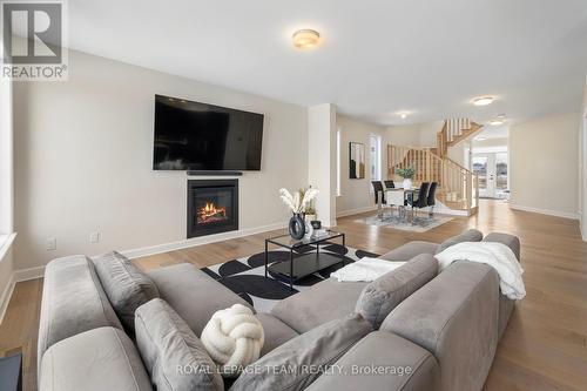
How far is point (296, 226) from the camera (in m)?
3.051
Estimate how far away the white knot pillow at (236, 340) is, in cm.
86.4
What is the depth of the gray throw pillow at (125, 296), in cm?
121.3
